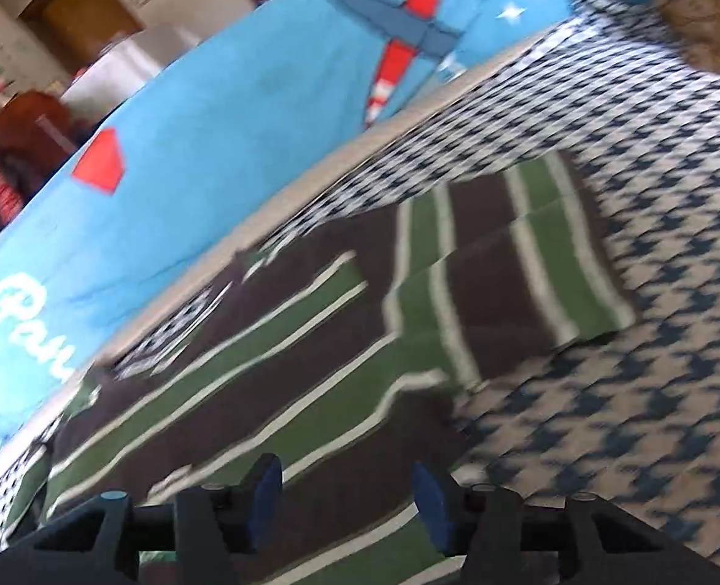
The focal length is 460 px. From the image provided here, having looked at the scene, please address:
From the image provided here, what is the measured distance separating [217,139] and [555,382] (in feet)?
1.128

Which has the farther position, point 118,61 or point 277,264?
point 118,61

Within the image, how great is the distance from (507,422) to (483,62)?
0.366 meters

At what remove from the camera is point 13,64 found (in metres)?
2.070

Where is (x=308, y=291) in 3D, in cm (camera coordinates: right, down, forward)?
(-3.4, -0.1, 29.9)

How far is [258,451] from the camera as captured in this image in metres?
0.238

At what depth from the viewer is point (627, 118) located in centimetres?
26.5

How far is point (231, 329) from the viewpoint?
1.032 feet

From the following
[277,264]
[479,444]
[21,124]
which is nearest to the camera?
[479,444]

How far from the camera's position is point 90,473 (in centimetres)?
29.2

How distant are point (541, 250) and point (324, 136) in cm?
24.7

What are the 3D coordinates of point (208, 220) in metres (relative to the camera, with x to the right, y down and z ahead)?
(-0.139, -0.069, 0.405)

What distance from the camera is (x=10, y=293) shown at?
1.234 ft

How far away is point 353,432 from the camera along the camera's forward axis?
8.44 inches

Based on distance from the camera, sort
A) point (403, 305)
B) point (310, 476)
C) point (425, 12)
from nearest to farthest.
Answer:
1. point (310, 476)
2. point (403, 305)
3. point (425, 12)

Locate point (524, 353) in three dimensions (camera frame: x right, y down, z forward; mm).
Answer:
(76, 27, 202)

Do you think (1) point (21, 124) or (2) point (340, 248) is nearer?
(2) point (340, 248)

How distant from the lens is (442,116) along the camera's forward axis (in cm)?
38.7

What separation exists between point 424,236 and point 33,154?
1516mm

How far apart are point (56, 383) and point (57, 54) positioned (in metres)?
4.272

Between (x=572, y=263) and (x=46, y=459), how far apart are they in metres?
0.424

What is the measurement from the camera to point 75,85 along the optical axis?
1.450 metres
